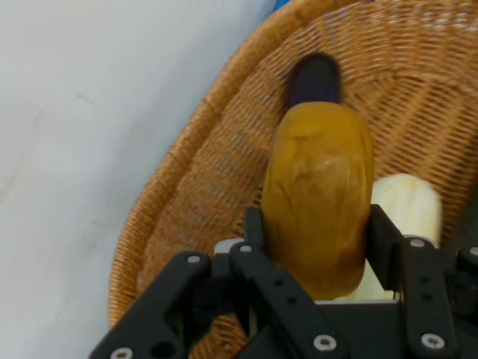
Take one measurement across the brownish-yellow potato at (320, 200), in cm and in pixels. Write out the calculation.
Actual span ~ 4.1 cm
Opposite edges: (263, 195), (369, 205)
Span in pixels = sqrt((369 - 263)**2 + (205 - 195)**2) = 106 px
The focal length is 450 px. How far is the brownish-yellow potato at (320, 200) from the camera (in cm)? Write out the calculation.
Depth = focal length * actual span / span in pixels = 450 * 4.1 / 106 = 17.4 cm
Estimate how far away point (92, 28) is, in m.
0.323
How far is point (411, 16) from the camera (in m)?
0.342
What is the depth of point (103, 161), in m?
0.363
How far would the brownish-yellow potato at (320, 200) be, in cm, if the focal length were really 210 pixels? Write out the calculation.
Depth = focal length * actual span / span in pixels = 210 * 4.1 / 106 = 8.1 cm
